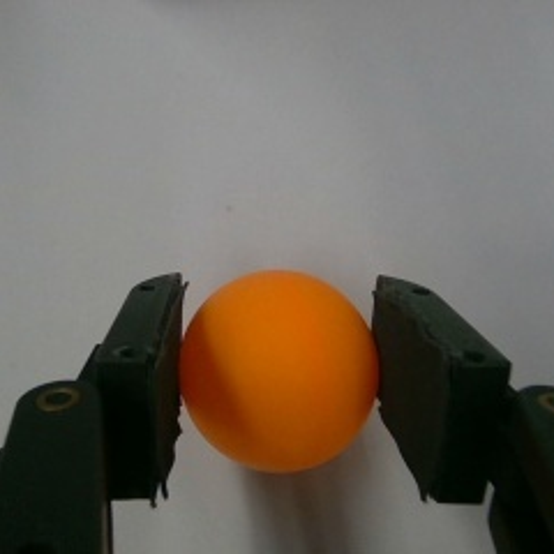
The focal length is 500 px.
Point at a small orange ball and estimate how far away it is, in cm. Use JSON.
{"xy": [278, 347], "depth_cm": 7.2}
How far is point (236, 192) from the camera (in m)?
0.147
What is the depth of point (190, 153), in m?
0.153
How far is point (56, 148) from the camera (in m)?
0.159
